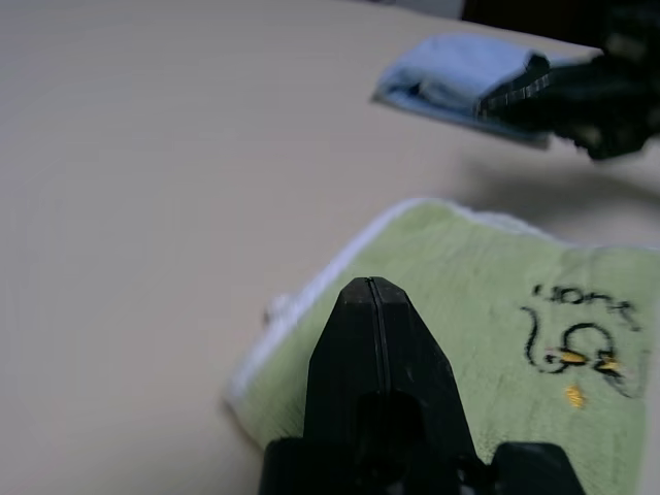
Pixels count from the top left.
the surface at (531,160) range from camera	333 mm
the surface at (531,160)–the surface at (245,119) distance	243 mm
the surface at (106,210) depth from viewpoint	255 mm
